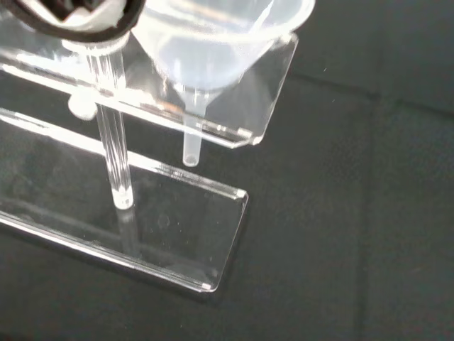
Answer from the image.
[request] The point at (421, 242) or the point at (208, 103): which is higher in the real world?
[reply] The point at (208, 103)
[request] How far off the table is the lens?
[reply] 34.0 cm
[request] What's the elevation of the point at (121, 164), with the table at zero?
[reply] 6.9 cm
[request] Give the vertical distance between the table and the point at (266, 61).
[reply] 18.9 cm
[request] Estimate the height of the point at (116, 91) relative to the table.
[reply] 18.6 cm
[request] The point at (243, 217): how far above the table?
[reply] 0.0 cm
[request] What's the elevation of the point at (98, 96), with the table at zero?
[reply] 18.5 cm
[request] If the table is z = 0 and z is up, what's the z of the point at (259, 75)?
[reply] 18.9 cm
